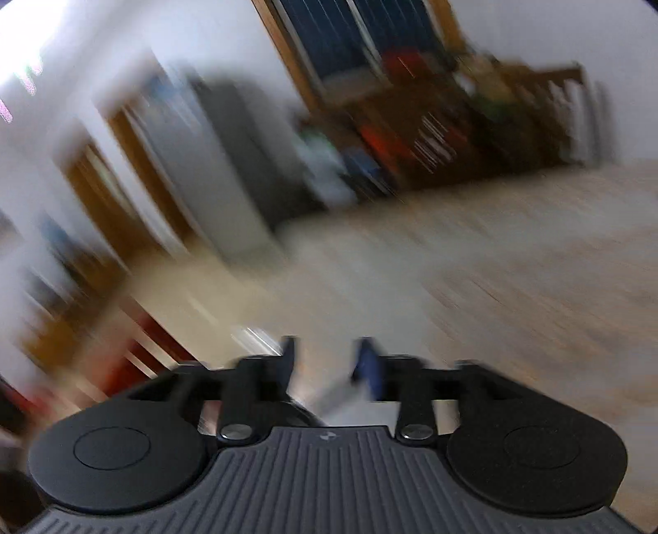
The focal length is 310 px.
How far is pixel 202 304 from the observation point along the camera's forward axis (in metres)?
2.26

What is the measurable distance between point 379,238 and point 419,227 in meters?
0.08

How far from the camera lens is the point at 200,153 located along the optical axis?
1.76 meters

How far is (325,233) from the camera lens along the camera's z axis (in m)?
0.72

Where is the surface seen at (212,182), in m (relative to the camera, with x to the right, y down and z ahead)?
(-0.792, -0.574, 1.889)

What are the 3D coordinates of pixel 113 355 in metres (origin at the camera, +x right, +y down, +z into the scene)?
(-0.566, 0.227, 0.629)

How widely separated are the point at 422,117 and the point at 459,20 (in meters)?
1.29

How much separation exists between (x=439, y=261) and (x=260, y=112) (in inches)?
84.27

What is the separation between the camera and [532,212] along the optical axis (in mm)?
482

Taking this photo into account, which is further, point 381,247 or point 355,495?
point 381,247

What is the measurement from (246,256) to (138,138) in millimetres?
1784

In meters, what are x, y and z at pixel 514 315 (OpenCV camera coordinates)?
(0.243, 0.063, 0.353)

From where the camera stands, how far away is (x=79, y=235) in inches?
113.75

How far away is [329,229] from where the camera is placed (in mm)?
733

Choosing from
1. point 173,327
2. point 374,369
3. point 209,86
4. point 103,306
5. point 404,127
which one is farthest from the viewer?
point 103,306

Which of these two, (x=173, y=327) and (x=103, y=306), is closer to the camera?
(x=173, y=327)

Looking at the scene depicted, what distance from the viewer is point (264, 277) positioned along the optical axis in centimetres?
217.0

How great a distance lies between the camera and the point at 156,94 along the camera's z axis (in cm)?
152.3

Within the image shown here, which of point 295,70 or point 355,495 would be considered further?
point 295,70

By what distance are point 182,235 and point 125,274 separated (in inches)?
51.17

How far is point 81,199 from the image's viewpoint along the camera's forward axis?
2770 millimetres

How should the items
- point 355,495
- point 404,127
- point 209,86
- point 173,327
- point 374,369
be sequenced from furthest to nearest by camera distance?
point 173,327, point 209,86, point 404,127, point 374,369, point 355,495

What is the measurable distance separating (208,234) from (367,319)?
199.2 centimetres
